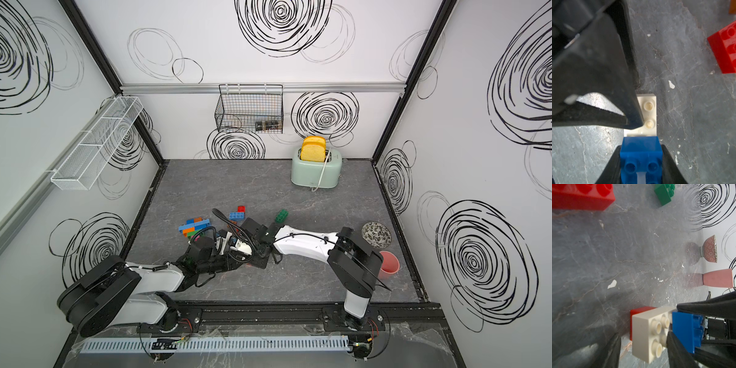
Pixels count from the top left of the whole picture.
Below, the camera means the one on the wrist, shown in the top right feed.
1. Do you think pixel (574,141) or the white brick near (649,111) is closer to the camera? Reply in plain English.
The closer one is the white brick near (649,111).
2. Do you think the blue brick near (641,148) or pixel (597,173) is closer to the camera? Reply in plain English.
The closer one is the blue brick near (641,148).
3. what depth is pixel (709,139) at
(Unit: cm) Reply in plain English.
Looks like 15 centimeters.
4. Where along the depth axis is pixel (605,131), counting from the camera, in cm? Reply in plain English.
Looks like 14 centimeters.
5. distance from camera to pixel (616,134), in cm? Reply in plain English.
Pixel (616,134) sits about 14 centimeters away.
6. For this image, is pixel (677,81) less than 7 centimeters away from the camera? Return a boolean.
false
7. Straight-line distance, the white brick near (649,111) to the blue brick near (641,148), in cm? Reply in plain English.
About 3 centimeters.
